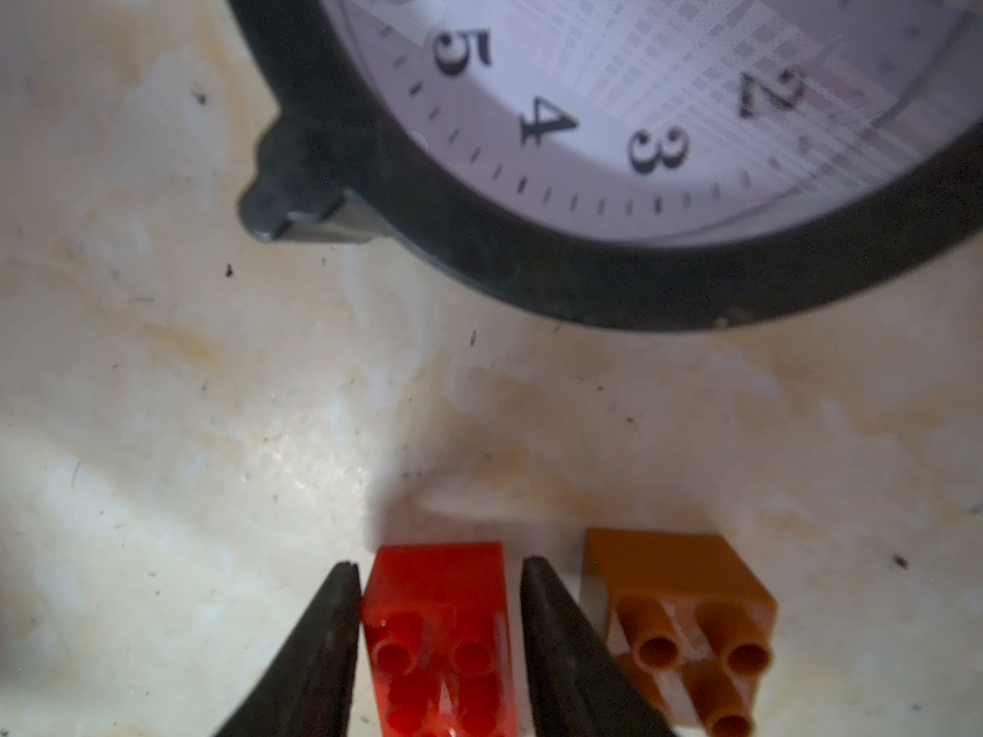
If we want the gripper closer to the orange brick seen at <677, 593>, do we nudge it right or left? right
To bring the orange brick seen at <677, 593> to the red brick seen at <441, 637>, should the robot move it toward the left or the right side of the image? left
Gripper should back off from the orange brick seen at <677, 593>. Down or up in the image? down
